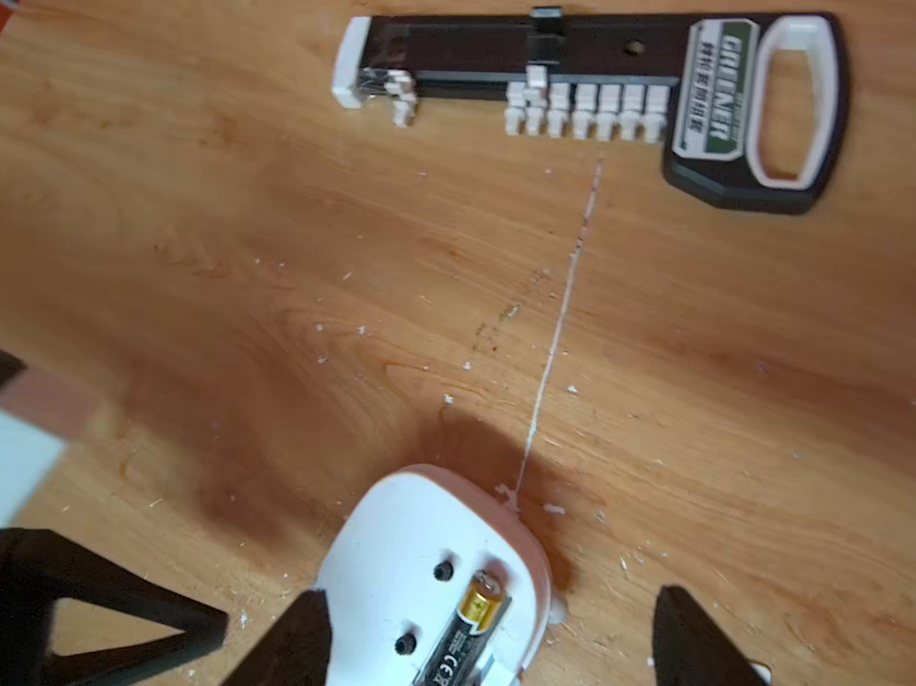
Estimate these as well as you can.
Along the gripper's pointing direction, the battery lies ahead of the fingertips by 63 mm.
The sideways correction needed to align the end effector with the battery is 8 mm to the left.
